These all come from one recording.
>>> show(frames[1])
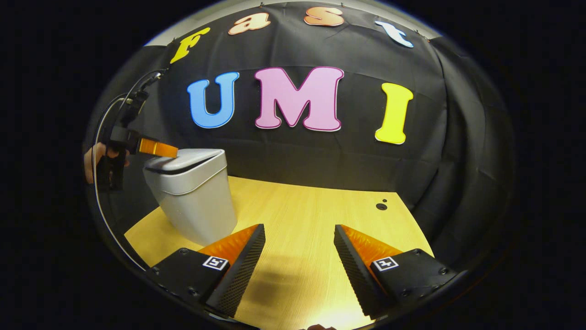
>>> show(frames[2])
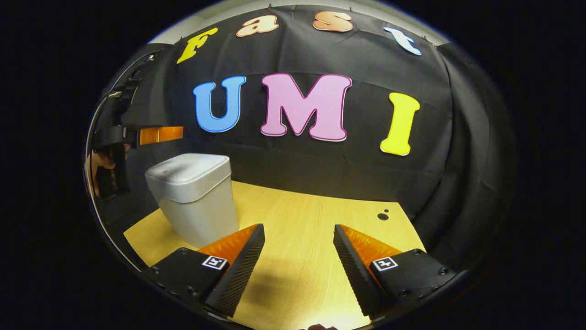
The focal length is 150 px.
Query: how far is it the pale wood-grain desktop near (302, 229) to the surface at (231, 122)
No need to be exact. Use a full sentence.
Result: The vector from the pale wood-grain desktop near (302, 229) to the surface at (231, 122) has a length of 60 centimeters.
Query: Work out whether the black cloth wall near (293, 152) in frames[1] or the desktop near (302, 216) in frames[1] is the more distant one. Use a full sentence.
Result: Out of the black cloth wall near (293, 152) in frames[1] and the desktop near (302, 216) in frames[1], the one further from the camera is the black cloth wall.
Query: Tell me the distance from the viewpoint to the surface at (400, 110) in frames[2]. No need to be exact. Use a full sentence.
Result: The camera is separated from the surface at (400, 110) in frames[2] by 47 centimeters.
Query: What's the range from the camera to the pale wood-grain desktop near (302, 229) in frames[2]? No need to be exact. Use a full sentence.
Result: The pale wood-grain desktop near (302, 229) in frames[2] sits 52 centimeters from the camera.
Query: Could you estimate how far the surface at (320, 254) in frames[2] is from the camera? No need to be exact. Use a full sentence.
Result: Looking through the camera, the surface at (320, 254) in frames[2] is about 40 centimeters away.
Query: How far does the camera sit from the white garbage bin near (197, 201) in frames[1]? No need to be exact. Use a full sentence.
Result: Measured from the camera, the white garbage bin near (197, 201) in frames[1] is 26 centimeters away.
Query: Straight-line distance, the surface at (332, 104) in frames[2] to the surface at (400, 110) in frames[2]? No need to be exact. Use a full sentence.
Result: The distance from the surface at (332, 104) in frames[2] to the surface at (400, 110) in frames[2] is 32 centimeters.
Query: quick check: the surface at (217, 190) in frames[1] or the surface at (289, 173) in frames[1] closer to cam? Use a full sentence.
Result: Looking at the surface at (217, 190) in frames[1] and the surface at (289, 173) in frames[1], what sits nearer the lens is the surface at (217, 190) in frames[1].
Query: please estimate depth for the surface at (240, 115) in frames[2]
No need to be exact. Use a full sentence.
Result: In camera coordinates, the surface at (240, 115) in frames[2] has a depth of 59 centimeters.
